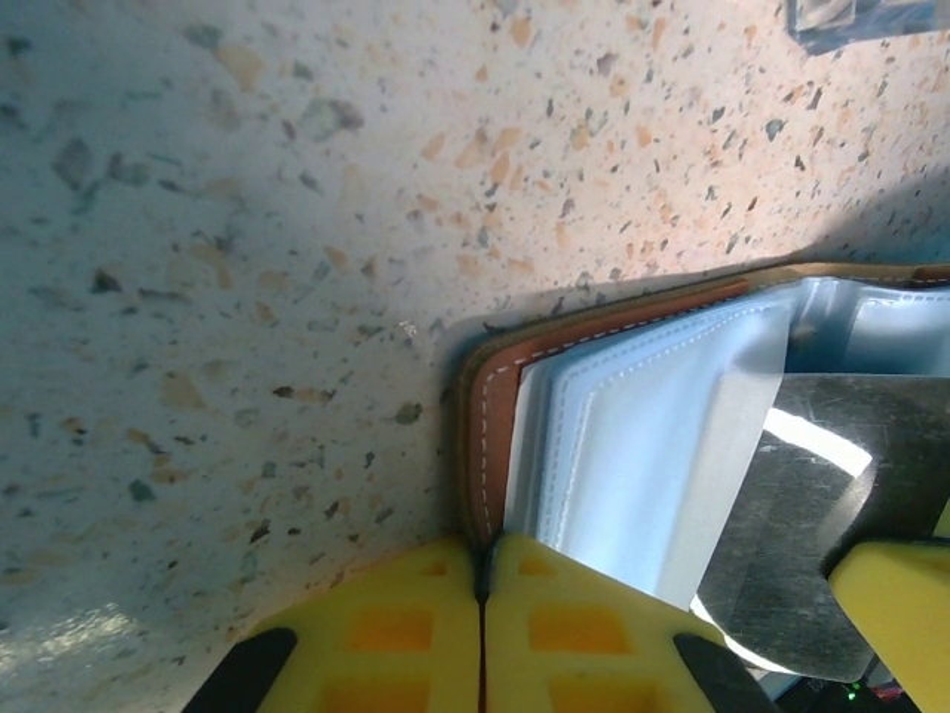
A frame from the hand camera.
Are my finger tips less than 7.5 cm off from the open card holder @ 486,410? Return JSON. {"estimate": true}
